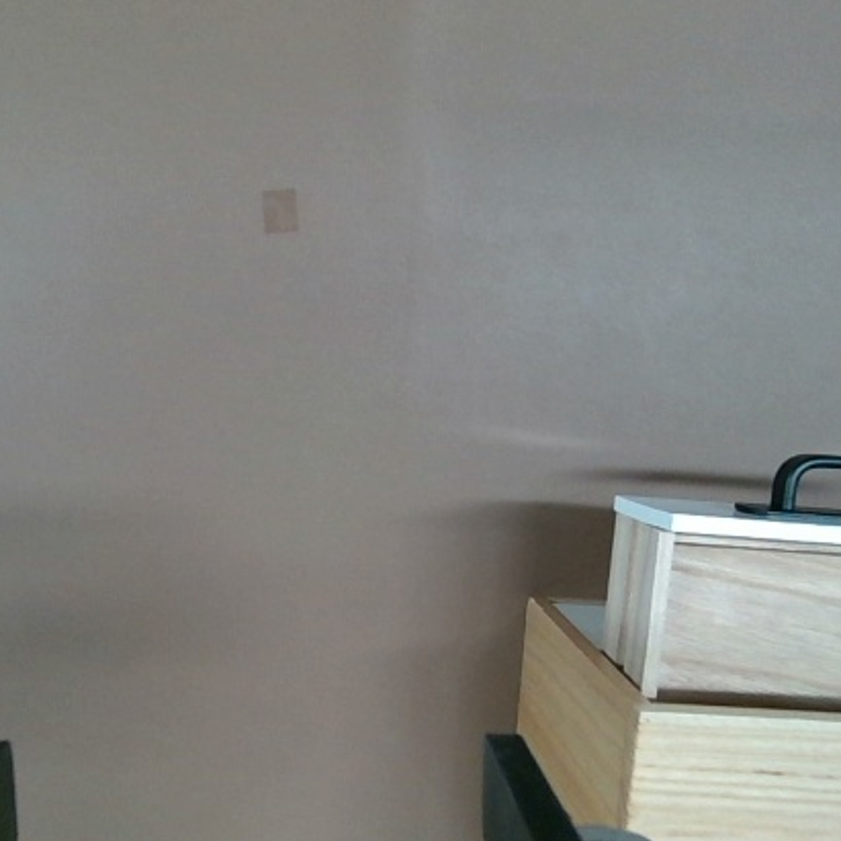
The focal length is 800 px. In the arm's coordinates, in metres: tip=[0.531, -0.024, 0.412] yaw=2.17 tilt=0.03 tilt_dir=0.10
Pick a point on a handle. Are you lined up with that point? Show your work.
Handle: pixel (794, 469)
Spot straight below the gripper: (299, 470)
Offset right in the picture: about 0.273 m
Offset up in the picture: about 0.016 m
Picture right, in the arm's axes = (cos(yaw), sin(yaw)) = (cos(2.17), sin(2.17)) = (-0.564, 0.826)
Picture up, in the arm's axes = (-sin(yaw), cos(yaw)) = (-0.826, -0.564)
Move = offset right * picture right + offset up * picture up = 0.273 * (-0.564, 0.826) + 0.016 * (-0.826, -0.564) = (-0.167, 0.216) m
Goal = tip + move = (0.531, -0.024) + (-0.167, 0.216) = (0.364, 0.192) m
Length of the move = sqrt((-0.167)^2 + 0.216^2) = 0.273 m
Lined up (within 0.02 m)? 0.273 >= 0.02, so no
